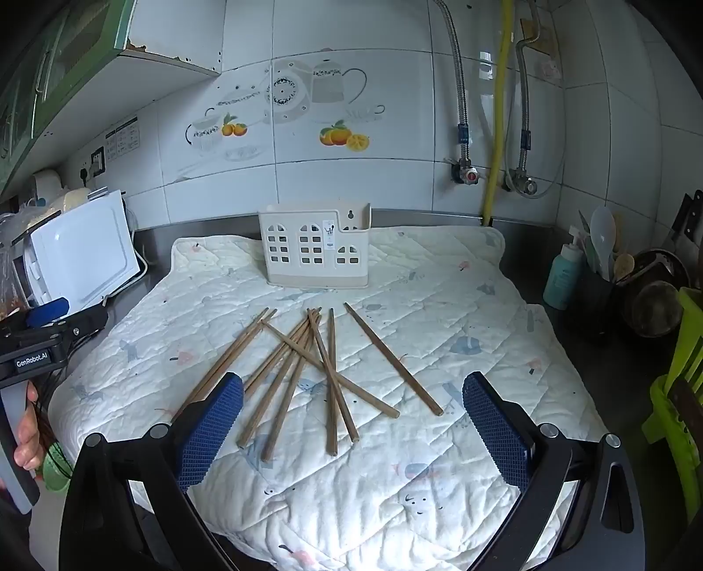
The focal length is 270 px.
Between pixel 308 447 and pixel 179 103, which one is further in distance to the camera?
pixel 179 103

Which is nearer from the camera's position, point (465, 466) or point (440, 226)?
point (465, 466)

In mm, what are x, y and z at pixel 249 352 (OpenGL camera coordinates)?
(-133, -71, -334)

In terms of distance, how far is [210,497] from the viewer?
163 millimetres

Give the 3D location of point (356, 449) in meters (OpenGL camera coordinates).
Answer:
(0.005, -0.136, -0.218)

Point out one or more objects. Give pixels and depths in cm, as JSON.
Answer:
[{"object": "teal bottle", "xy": [563, 277], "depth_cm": 38.3}]

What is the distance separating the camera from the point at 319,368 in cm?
31.0

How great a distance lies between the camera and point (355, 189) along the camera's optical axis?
0.525 metres

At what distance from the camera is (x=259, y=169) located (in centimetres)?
51.2

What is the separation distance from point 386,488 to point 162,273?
2.376 feet

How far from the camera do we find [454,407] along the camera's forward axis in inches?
9.86

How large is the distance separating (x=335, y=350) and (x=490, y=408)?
0.873ft

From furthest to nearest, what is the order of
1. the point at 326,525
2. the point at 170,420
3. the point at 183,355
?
the point at 183,355 > the point at 170,420 > the point at 326,525

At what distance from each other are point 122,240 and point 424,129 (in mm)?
758

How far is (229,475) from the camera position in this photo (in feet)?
0.610

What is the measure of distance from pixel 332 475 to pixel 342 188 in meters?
0.503

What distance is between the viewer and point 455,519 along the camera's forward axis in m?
0.147

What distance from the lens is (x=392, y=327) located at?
0.375 metres
